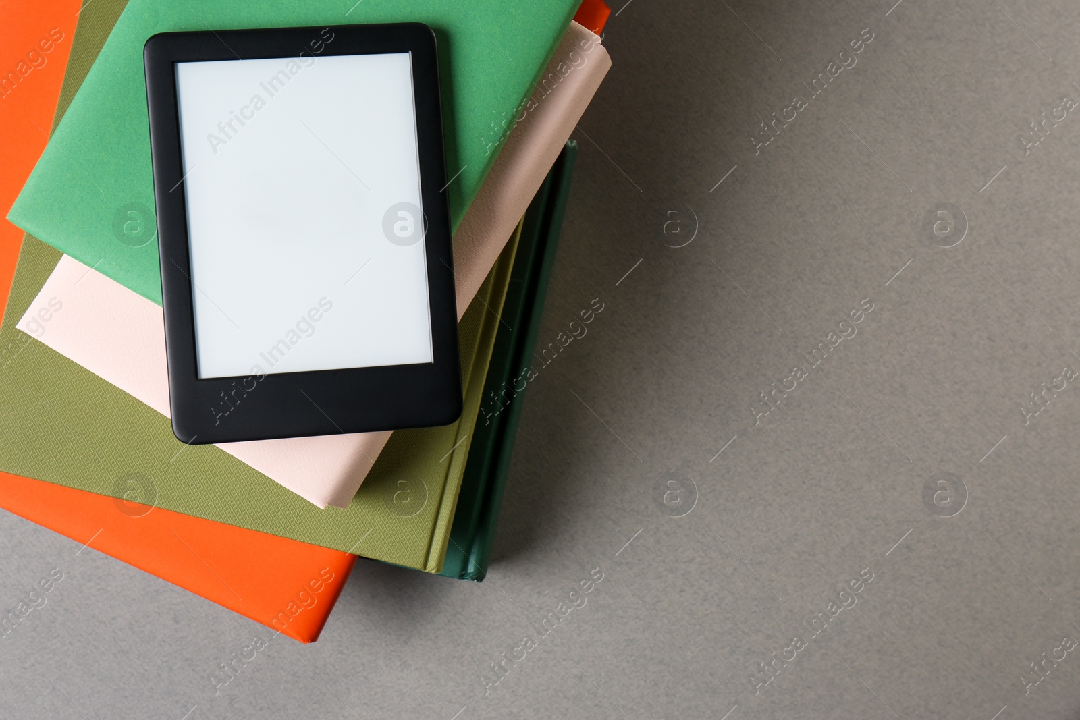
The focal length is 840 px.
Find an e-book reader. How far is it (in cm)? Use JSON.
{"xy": [304, 231], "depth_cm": 32.8}
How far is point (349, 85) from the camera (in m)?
0.326
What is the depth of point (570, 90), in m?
0.363
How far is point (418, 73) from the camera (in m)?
0.326
